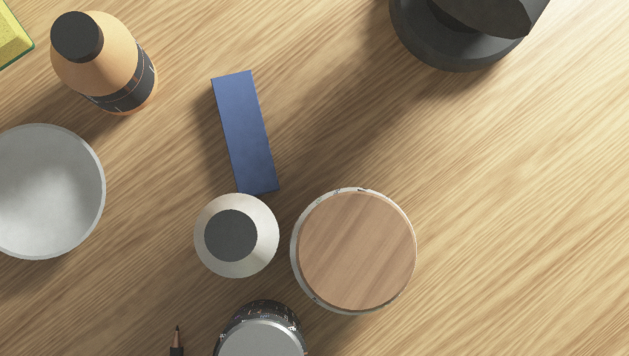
When you look at this picture and think about how far things are from the camera, which would you say is nearer, the jar at column 353, row 251 or the spot at column 85, row 0?

jar at column 353, row 251

How far off is the bottle at column 102, row 61 from whoever took this picture, in inches?

19.0

The spot at column 340, row 261 and the spot at column 236, row 2: which one is nearer to the camera?

spot at column 340, row 261

Work out how far the block at column 245, row 133 is from the camera's viewpoint. In inches, please.

22.8

